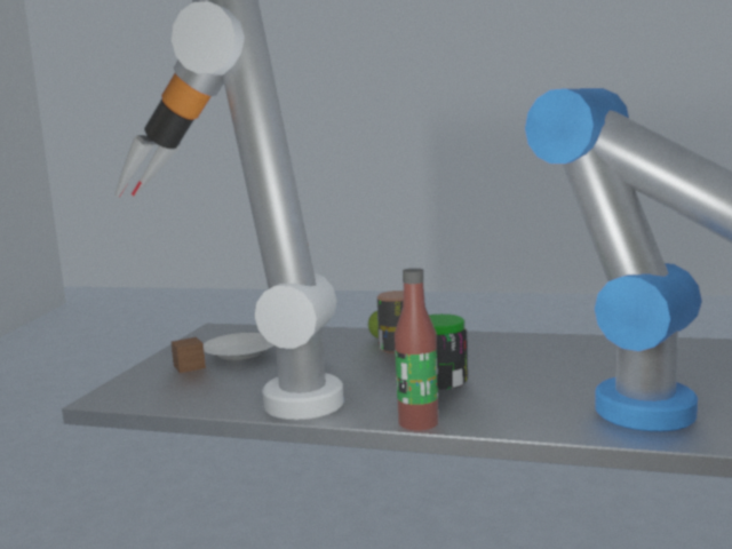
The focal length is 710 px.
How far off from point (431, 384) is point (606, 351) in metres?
0.472

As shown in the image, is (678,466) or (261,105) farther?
(261,105)

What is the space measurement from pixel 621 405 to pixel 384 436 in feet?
1.101

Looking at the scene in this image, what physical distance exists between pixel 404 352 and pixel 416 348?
0.020m

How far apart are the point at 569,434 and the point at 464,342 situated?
244 mm

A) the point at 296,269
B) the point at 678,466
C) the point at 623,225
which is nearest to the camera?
the point at 678,466

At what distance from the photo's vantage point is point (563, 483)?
273.0cm

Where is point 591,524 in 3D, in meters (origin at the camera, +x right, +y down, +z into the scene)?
(0.765, 0.847, 2.450)

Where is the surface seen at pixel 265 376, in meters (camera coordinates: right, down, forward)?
(-0.182, 0.186, 1.290)

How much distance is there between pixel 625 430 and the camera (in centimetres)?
101.0

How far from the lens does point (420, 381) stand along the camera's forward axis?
1.022 metres

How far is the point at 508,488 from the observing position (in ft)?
8.869

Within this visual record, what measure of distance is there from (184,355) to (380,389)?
38.7cm

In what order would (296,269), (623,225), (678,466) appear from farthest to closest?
(296,269)
(623,225)
(678,466)

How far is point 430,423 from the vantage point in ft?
3.414

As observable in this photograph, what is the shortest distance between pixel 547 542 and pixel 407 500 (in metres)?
0.529

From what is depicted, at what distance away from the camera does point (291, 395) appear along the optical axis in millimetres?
1100

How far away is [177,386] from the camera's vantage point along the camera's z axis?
126.3 centimetres

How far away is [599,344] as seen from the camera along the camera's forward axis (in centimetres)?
138.5

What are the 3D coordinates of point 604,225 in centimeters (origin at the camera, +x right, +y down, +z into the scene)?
(33.3, -6.8, 101.2)

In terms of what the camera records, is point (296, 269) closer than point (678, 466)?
No

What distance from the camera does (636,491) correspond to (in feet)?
8.701
